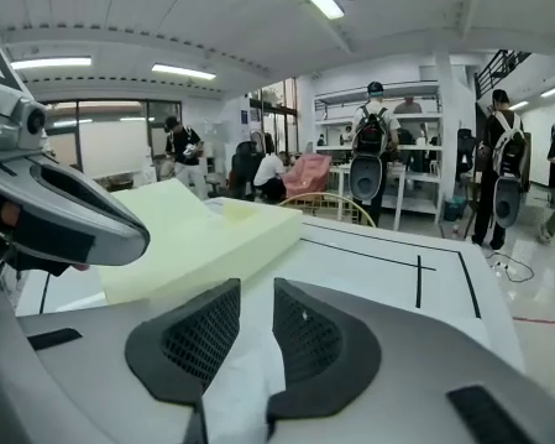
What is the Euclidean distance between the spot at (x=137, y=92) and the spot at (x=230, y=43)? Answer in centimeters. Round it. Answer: about 259 centimeters
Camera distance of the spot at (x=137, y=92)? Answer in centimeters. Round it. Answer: about 289 centimeters
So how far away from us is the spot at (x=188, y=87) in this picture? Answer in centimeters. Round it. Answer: about 360 centimeters
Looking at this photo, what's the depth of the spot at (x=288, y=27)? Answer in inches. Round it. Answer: about 72 inches
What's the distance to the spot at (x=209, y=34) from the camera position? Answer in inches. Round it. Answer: about 69 inches
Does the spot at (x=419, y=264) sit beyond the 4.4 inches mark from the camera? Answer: yep
